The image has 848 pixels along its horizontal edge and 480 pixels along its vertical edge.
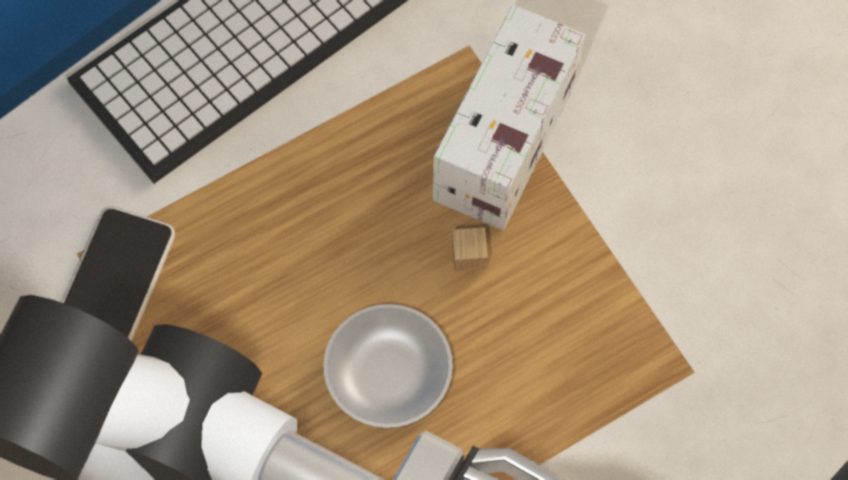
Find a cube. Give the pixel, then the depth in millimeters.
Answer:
[469, 249], 1397 millimeters

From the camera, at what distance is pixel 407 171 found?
4.771ft

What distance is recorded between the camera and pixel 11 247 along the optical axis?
4.679 ft

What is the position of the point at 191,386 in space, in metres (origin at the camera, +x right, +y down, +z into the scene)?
(-0.146, 0.092, 1.029)

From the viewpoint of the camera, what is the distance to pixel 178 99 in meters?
1.465

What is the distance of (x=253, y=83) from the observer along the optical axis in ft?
4.815

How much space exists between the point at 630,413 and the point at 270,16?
1.591ft

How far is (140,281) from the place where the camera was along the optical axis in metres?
1.406

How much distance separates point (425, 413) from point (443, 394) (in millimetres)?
22

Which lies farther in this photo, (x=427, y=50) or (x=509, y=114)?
(x=427, y=50)

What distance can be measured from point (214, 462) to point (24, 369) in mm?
148

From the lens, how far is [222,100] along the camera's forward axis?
1.461 meters

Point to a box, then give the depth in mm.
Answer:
(507, 117), 1371 mm

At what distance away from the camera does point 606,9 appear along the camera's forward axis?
151.7 centimetres

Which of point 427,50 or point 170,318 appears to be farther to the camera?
point 427,50

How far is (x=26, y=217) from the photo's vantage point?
4.713ft

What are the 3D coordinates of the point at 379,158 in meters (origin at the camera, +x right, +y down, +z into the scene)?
(-0.040, -0.072, 1.459)

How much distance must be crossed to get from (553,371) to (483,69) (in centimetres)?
26.2
